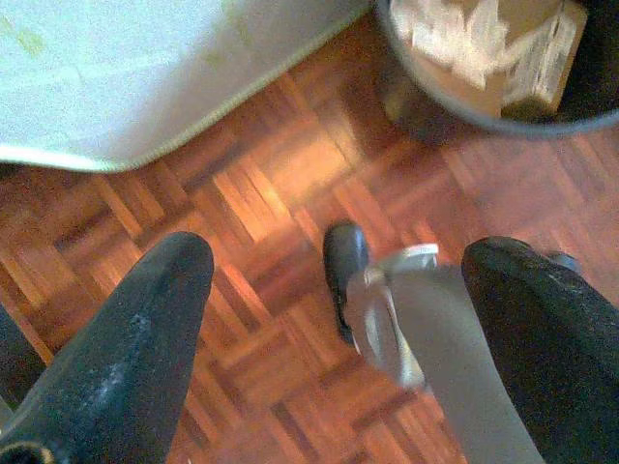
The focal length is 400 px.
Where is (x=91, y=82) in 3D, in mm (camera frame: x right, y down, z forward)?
(-213, -145, 375)

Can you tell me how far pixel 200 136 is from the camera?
63.0 centimetres

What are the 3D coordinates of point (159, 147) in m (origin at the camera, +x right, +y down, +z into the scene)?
(-0.228, -0.127, 0.584)

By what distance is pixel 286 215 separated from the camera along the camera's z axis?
63.6 centimetres

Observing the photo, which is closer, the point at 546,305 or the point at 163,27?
the point at 546,305

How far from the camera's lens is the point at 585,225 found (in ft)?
2.073

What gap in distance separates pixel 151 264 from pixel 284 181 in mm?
562

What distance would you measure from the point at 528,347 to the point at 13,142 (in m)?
0.470

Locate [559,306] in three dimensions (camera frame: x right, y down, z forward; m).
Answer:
(0.043, 0.013, 0.067)

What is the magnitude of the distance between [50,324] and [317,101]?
581 millimetres

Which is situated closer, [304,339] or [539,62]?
[539,62]

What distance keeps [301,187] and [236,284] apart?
192 mm

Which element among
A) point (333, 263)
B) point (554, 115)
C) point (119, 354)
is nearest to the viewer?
point (119, 354)

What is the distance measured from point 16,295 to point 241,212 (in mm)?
409

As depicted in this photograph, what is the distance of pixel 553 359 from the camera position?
0.067 meters

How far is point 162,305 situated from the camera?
0.223ft

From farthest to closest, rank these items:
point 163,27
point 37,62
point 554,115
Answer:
point 554,115, point 163,27, point 37,62

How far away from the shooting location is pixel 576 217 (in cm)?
63.2

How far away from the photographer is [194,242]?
9.3cm

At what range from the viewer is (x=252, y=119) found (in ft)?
2.077

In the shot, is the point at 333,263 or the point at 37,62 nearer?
the point at 37,62

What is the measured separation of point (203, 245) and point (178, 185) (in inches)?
22.78

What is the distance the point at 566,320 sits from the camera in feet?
0.212
